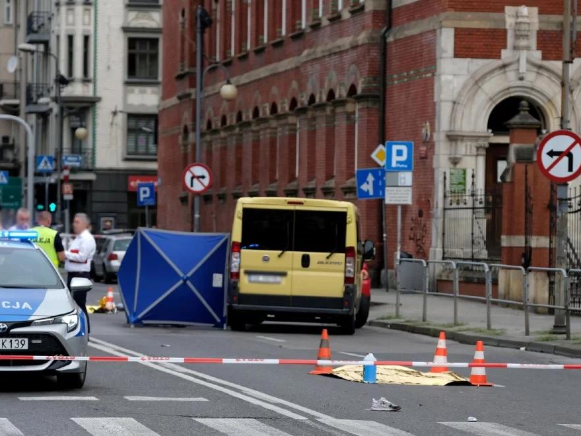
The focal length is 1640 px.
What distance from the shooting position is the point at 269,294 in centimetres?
2486

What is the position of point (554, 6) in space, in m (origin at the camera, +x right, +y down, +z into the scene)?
(5.65, -4.53, 35.12)

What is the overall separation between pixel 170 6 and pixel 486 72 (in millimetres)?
27570

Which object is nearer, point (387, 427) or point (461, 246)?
point (387, 427)

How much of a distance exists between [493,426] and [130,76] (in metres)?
64.2

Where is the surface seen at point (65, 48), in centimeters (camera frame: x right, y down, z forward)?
(-1040, -784, 7600)

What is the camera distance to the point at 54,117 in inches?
3143

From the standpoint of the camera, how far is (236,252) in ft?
81.5

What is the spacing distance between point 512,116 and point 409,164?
665 cm

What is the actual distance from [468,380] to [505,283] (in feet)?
36.1

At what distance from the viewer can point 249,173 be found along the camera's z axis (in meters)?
51.1

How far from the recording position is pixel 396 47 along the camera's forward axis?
38.0 metres

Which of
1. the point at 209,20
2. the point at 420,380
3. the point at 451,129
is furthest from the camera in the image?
the point at 209,20

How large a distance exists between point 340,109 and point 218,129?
45.4 feet

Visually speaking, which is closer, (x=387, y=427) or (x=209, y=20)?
(x=387, y=427)

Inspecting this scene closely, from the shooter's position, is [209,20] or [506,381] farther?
[209,20]

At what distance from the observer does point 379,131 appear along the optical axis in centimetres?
3886

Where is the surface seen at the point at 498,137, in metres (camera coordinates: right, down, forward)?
(4.57, -1.78, 36.00)

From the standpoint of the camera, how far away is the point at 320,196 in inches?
1708

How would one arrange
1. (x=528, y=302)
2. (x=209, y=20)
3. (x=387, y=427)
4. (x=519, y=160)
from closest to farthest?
1. (x=387, y=427)
2. (x=528, y=302)
3. (x=519, y=160)
4. (x=209, y=20)

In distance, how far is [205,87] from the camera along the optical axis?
5680 centimetres

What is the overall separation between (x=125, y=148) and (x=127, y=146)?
0.22m

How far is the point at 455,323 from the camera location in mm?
26266
